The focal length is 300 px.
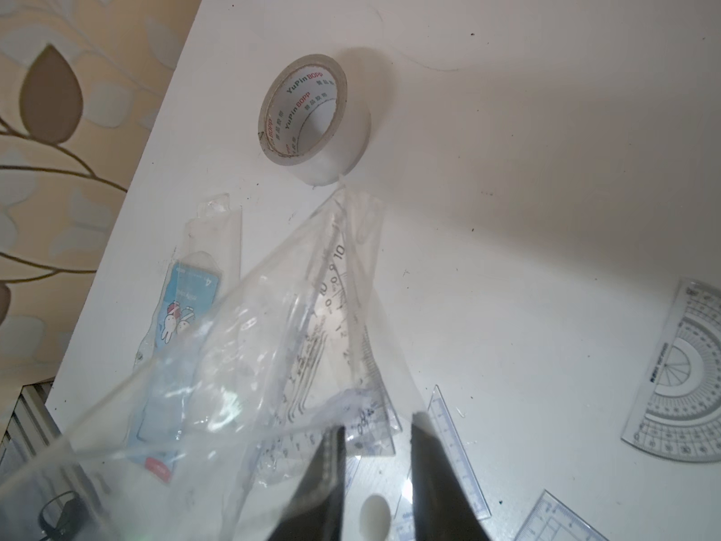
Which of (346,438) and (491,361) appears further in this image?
(346,438)

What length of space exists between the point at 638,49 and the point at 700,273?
0.485ft

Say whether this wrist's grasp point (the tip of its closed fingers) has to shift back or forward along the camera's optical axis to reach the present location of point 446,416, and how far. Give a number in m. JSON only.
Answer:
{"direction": "forward", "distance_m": 0.129}

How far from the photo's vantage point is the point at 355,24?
1.026ft

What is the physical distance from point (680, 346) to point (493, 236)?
4.84 inches

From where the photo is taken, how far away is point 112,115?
0.468m

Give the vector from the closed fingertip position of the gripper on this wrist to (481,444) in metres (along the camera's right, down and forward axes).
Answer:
(0.082, 0.065, 0.116)

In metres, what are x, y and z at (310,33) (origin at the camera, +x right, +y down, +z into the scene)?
(-0.056, -0.250, 0.340)

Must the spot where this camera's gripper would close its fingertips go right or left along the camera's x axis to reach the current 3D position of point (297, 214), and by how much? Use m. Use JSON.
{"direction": "left", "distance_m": 0.068}

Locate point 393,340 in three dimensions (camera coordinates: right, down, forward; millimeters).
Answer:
(28, 53, 249)

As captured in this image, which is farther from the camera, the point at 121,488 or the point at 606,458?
the point at 121,488

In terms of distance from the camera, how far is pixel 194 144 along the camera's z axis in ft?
1.335

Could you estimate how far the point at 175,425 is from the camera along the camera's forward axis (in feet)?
1.142

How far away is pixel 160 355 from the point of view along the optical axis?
37.4cm

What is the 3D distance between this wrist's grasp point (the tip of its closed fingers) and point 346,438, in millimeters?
175

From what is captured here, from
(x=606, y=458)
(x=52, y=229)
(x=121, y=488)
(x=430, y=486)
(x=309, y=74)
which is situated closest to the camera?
(x=430, y=486)

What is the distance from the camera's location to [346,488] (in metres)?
0.252

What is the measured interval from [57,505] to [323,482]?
22.09 inches

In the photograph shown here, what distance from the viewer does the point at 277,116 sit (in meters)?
0.294

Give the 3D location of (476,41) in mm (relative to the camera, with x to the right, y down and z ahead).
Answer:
(100, -182, 251)

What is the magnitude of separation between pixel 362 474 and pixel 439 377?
0.323ft

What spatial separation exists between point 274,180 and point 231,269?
0.105 m

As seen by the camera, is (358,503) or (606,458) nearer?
(606,458)

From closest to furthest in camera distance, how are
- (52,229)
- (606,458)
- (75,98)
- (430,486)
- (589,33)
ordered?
(430,486) < (606,458) < (589,33) < (75,98) < (52,229)

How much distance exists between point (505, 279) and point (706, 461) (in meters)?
0.138

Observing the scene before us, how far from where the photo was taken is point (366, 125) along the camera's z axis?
0.283m

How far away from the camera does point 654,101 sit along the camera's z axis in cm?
19.1
